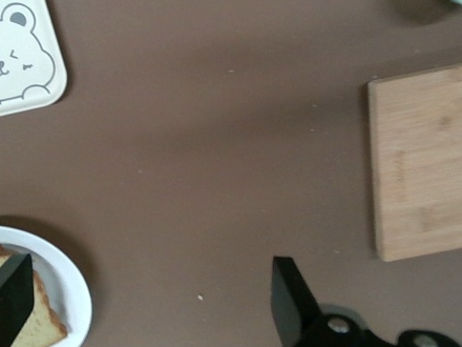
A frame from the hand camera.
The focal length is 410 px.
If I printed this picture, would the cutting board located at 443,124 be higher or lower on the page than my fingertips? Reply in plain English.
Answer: The cutting board located at 443,124 is higher in the picture.
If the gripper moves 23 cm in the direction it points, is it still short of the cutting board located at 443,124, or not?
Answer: yes
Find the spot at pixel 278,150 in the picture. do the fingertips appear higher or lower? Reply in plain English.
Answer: The fingertips are lower in the picture.
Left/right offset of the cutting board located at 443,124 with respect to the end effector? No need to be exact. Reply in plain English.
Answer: To line the gripper up with the cutting board located at 443,124, it needs to move 32 cm to the right.
